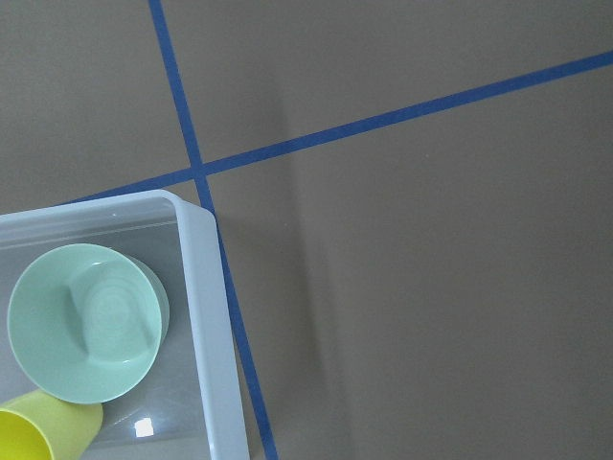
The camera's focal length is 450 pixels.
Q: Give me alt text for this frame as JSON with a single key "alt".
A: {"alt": "A white bin holding a pale green bowl and a yellow cup, on a grey-brown surface marked with crossing blue lines"}
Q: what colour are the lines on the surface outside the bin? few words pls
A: Dark blue
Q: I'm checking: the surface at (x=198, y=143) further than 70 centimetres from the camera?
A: no
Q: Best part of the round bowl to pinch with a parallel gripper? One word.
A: Rim
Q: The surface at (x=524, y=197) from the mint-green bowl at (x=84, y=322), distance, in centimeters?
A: 37.3 centimetres
